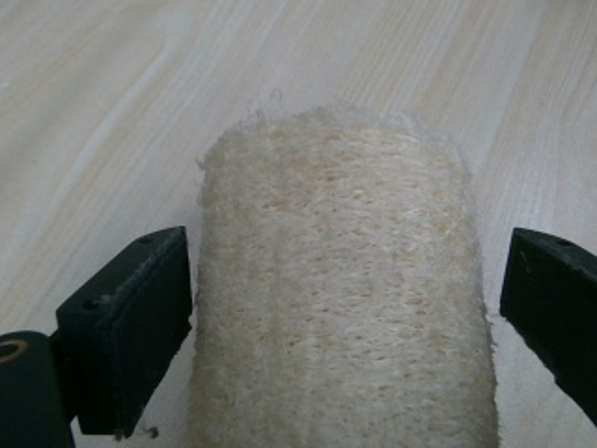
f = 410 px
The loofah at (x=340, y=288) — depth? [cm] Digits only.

7

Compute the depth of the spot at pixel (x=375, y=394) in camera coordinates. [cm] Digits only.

6

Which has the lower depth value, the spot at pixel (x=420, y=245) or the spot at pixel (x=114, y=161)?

spot at pixel (x=420, y=245)

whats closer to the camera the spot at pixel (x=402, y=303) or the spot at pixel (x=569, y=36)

spot at pixel (x=402, y=303)

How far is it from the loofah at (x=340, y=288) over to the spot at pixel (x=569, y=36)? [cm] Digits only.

16

